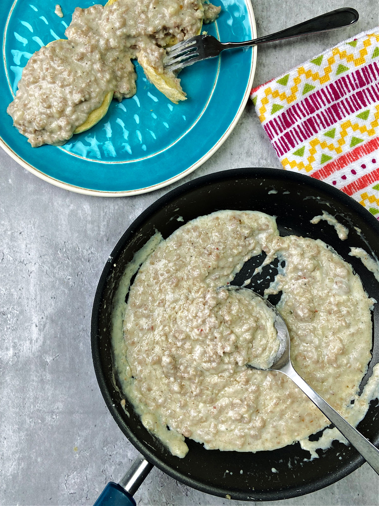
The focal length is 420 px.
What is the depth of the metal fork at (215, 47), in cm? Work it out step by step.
Opposite edges: (163, 62), (356, 11)
Actual span: about 19.7 cm
Span in pixels = sqrt((356 - 163)^2 + (62 - 11)^2) = 200 px
Depth = focal length * actual span / span in pixels = 420 * 19.7 / 200 = 41.4 cm
